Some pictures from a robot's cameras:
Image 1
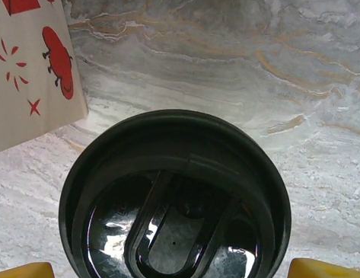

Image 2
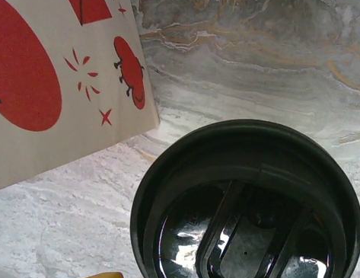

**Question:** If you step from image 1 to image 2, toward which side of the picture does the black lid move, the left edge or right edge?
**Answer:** Right edge

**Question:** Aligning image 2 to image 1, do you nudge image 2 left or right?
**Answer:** Left

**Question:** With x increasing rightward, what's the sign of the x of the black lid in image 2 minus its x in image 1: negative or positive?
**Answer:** Positive

